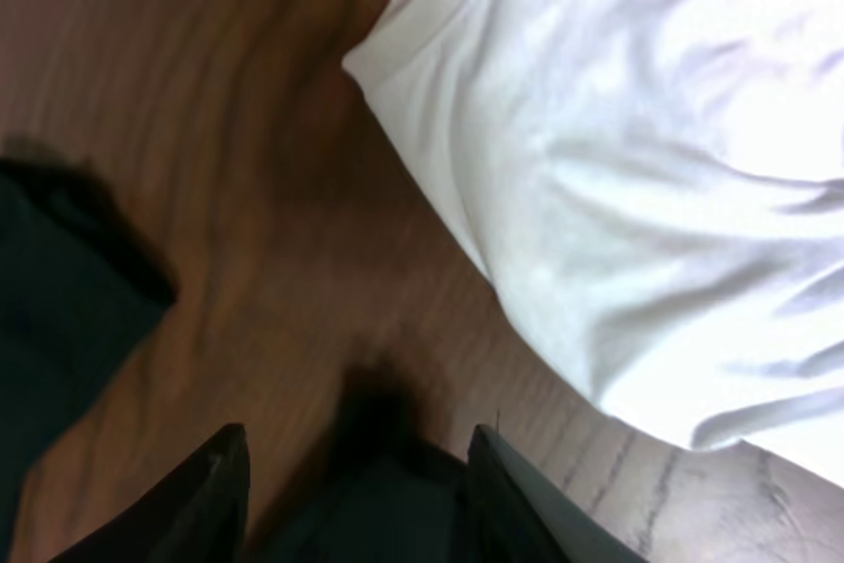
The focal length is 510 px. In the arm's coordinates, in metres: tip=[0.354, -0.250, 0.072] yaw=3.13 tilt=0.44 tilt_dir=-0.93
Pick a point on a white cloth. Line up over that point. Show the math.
White cloth: pixel (625, 133)
Spot straight below the gripper: (427, 362)
Error right in the image ≈ 0.057 m
Error up in the image ≈ 0.073 m
Image right, in the arm's axes = (cos(yaw), sin(yaw)) = (cos(3.13), sin(3.13)) = (-1.000, 0.012)
Image up, in the arm's axes = (-sin(yaw), cos(yaw)) = (-0.012, -1.000)
Move = error right × image right + error up × image up = 0.057 × (-1.000, 0.012) + 0.073 × (-0.012, -1.000) = (-0.058, -0.072) m
New position = tip + move = (0.354, -0.250) + (-0.058, -0.072) = (0.296, -0.322) m
Length of the move = √((-0.058)² + (-0.072)²) = 0.092 m
Already lined up (within 0.02 m)? 0.092 ≥ 0.02, so no
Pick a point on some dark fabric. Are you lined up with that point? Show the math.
Dark fabric: pixel (63, 297)
Spot straight below the gripper: (427, 362)
Error right in the image ≈ -0.136 m
Error up in the image ≈ 0.019 m
Image right, in the arm's axes = (cos(yaw), sin(yaw)) = (cos(3.13), sin(3.13)) = (-1.000, 0.012)
Image up, in the arm's axes = (-sin(yaw), cos(yaw)) = (-0.012, -1.000)
Move = error right × image right + error up × image up = -0.136 × (-1.000, 0.012) + 0.019 × (-0.012, -1.000) = (0.136, -0.021) m
New position = tip + move = (0.354, -0.250) + (0.136, -0.021) = (0.490, -0.271) m
Length of the move = √(0.136² + (-0.021)²) = 0.138 m
Lined up (within 0.02 m)? 0.138 ≥ 0.02, so no
